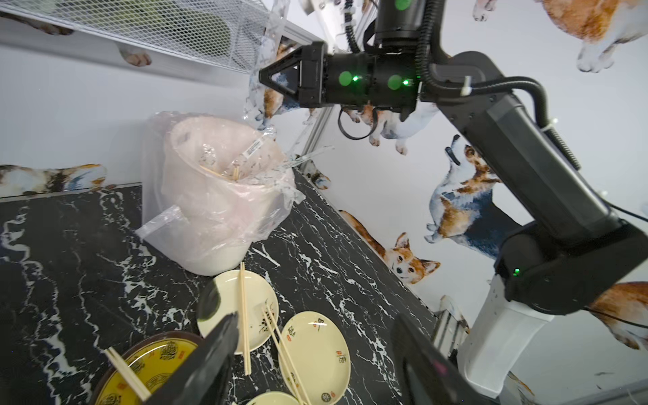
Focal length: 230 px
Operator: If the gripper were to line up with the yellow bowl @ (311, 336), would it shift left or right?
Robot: Left.
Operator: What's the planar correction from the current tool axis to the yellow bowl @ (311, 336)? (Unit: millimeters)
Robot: 11 mm left, then 358 mm down.
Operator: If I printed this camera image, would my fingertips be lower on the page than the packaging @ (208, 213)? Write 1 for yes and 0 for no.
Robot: 1.
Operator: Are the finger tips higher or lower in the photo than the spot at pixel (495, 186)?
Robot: Lower.
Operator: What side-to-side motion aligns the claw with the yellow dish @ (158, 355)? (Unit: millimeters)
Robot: 236 mm left.
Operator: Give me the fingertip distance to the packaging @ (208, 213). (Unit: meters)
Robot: 0.274 m.
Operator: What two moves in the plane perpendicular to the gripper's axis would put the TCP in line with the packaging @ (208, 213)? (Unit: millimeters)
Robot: 154 mm left, then 74 mm down.
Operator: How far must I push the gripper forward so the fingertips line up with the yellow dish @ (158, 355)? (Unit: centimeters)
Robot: 14.0 cm.
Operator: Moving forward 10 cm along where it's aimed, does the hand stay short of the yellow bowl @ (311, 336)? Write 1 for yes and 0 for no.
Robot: 1
